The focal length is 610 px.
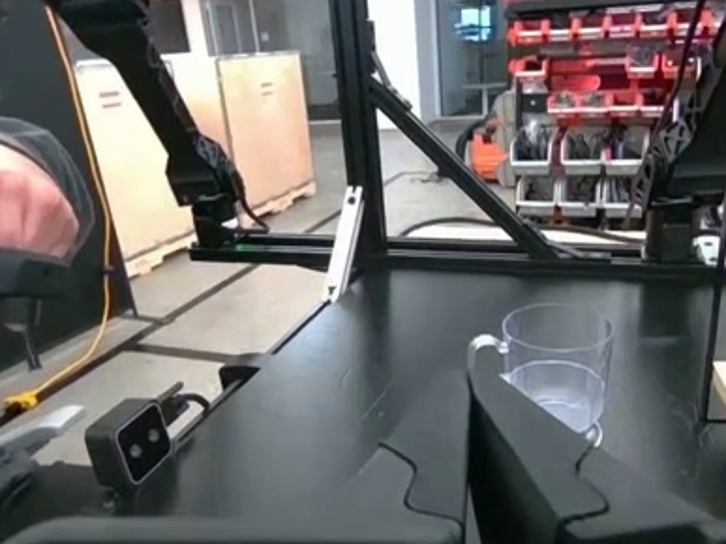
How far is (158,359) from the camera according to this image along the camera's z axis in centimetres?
254.6

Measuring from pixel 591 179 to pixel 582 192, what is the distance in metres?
0.059

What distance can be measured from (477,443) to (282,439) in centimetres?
37.8

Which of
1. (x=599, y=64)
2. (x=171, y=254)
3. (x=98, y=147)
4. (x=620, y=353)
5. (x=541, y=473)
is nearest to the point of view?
(x=541, y=473)

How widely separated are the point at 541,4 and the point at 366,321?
183.9 centimetres

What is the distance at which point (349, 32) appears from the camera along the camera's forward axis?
0.690m

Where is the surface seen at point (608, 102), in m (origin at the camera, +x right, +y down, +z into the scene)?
(0.901, -0.621, 2.180)

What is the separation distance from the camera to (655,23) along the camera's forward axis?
2051mm

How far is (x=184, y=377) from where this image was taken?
2364 millimetres

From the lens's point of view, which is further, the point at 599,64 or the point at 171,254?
the point at 171,254

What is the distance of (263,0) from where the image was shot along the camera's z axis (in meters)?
4.227

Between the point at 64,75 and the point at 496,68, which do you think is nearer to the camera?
the point at 64,75

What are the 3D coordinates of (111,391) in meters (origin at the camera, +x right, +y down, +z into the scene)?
(-0.937, 0.448, 2.333)

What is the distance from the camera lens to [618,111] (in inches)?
84.20

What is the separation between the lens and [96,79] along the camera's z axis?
9.837ft

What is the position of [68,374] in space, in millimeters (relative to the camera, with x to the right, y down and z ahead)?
(-1155, 405, 2463)

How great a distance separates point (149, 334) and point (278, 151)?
5.337 ft

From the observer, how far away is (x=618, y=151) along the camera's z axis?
217.3cm

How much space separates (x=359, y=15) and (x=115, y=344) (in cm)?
239.0

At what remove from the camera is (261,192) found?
3.826 metres

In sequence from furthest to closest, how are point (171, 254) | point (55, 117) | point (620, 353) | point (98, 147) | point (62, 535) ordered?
point (171, 254) > point (98, 147) > point (55, 117) > point (620, 353) > point (62, 535)

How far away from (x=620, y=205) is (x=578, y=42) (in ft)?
1.976

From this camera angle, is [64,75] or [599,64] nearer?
[599,64]
